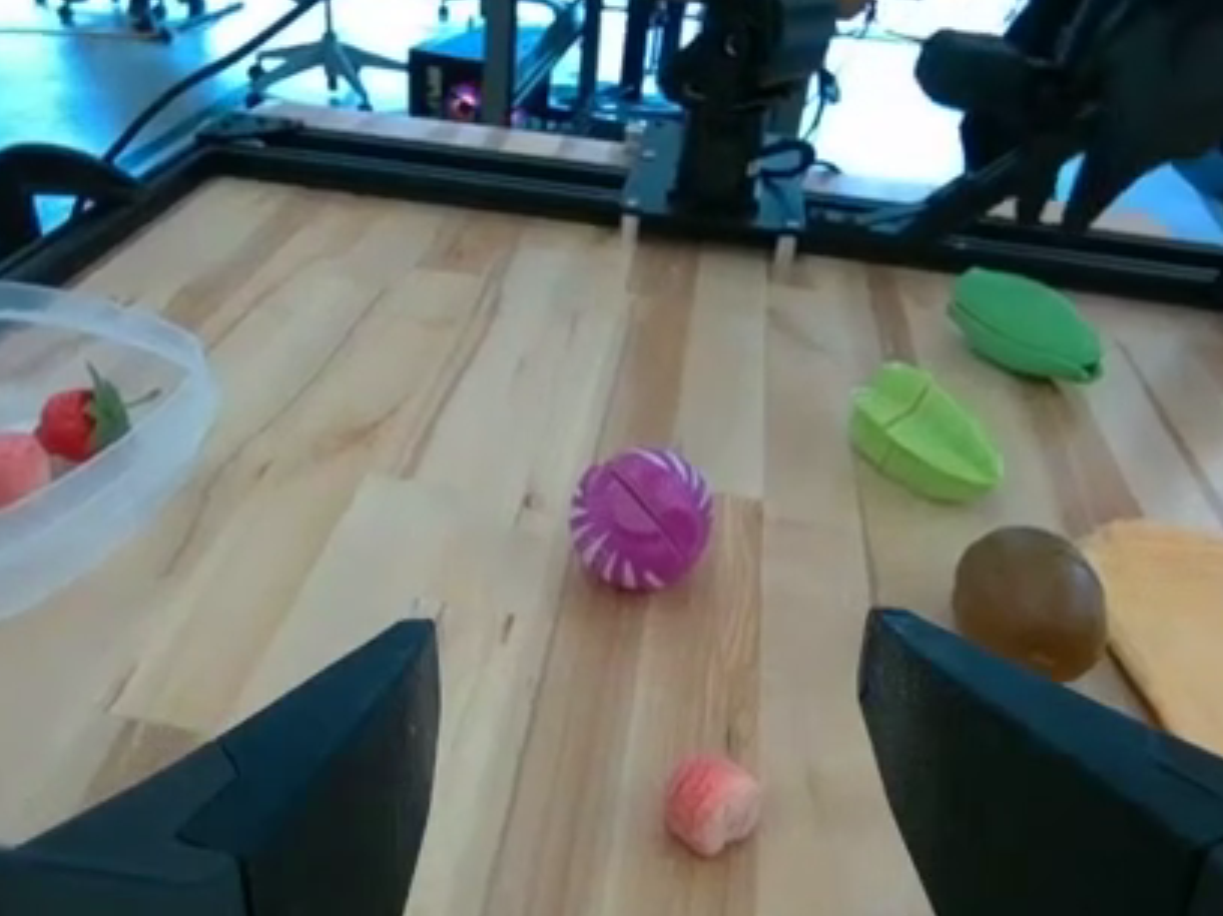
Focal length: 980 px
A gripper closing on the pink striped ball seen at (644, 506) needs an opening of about 5 cm.
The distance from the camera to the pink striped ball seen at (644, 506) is 36 cm.
